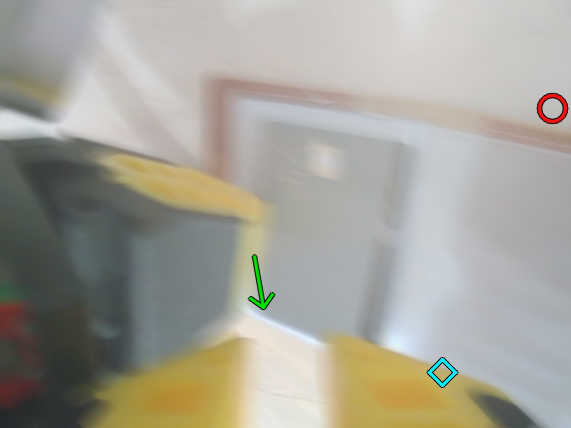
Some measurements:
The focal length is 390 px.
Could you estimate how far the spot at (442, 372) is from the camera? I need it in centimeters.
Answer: About 7.0 cm
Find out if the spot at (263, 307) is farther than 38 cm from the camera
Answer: No
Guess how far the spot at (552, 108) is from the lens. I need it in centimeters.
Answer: About 10.9 cm
